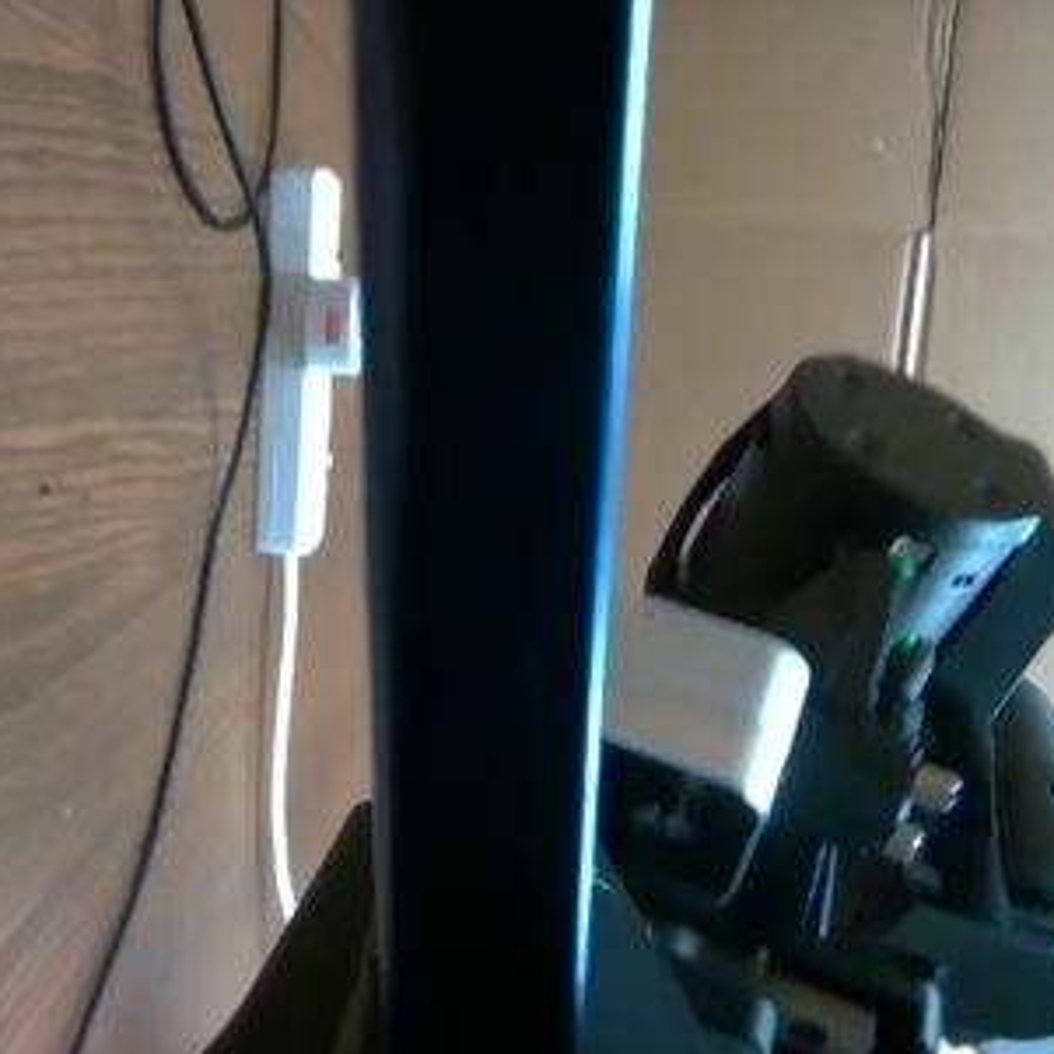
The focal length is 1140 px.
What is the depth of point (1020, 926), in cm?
24.8
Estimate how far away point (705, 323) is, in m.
0.98
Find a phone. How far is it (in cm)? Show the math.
Position in the image: (488, 355)
Endpoints: (369, 458), (618, 458)
Apparent size = 618 - 369 = 249 px
Real size ≈ 1.1 cm
Distance from the camera = focal length × real size / apparent size = 1140 × 1.1 / 249 = 5.0 cm
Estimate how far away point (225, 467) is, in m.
0.56
